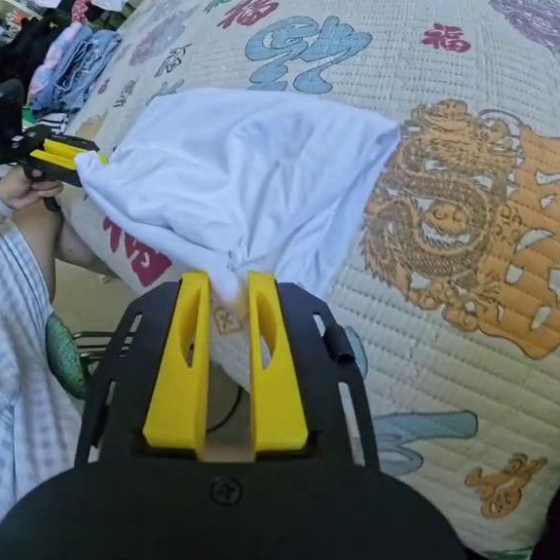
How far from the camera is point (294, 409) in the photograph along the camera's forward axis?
0.219 ft

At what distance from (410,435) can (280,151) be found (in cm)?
18.2

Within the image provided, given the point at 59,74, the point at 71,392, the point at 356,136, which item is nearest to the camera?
the point at 356,136

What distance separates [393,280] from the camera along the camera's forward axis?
0.141 m

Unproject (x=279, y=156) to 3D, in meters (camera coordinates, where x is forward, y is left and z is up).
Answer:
(0.167, -0.001, 0.079)

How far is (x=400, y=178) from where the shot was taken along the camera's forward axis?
0.148 metres

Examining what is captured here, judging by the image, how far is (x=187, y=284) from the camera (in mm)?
103

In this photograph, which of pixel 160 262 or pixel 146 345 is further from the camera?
pixel 160 262

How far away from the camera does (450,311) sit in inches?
4.97

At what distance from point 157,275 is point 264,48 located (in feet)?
0.800

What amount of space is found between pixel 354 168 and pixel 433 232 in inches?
2.26

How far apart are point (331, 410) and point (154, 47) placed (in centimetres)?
53.6

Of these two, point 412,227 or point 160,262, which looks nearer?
point 412,227

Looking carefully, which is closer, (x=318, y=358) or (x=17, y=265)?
(x=318, y=358)

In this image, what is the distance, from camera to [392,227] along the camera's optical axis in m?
0.146

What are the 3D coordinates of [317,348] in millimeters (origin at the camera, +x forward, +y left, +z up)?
(85, -12, -21)

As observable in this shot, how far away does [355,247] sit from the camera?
0.501ft

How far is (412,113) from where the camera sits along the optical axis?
0.149m

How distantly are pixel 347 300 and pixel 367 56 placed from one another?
187 mm

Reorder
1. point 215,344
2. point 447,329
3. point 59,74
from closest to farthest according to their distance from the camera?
1. point 447,329
2. point 215,344
3. point 59,74

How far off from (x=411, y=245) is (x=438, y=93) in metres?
0.110

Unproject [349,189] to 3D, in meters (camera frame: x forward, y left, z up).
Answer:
(0.155, -0.042, 0.053)

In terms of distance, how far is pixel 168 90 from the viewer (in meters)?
0.267
